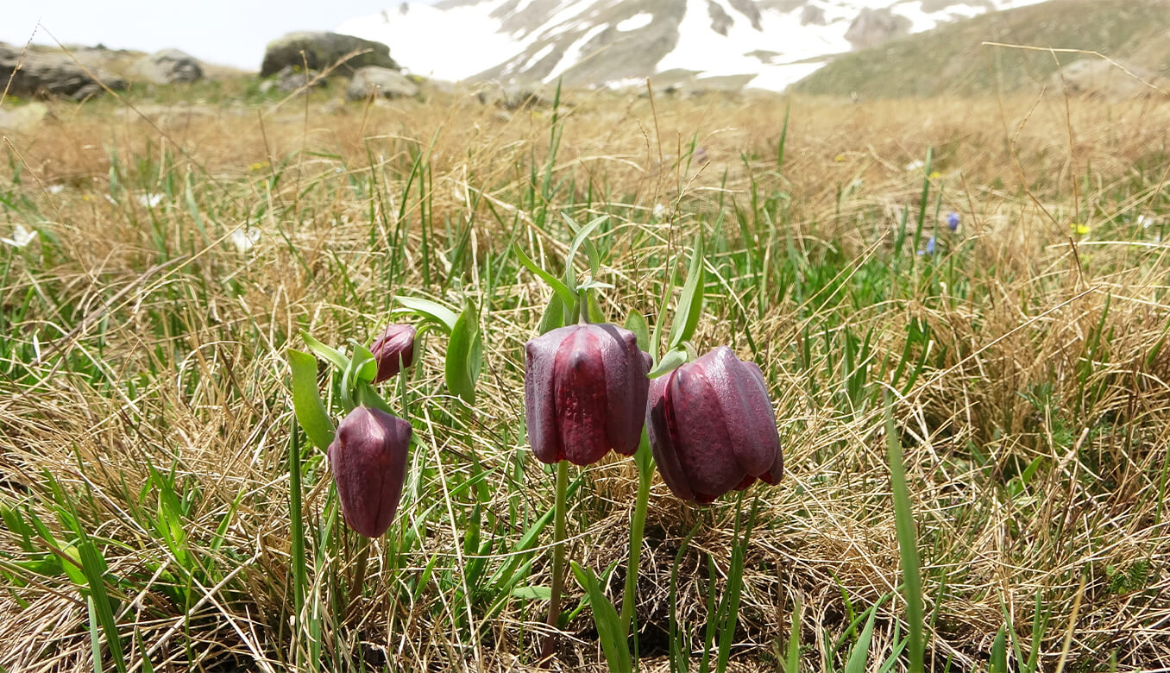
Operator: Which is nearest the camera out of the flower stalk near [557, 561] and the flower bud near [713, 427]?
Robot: the flower bud
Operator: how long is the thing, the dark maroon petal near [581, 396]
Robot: ~1.4 inches
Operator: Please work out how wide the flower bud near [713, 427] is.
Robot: ~1.3 inches
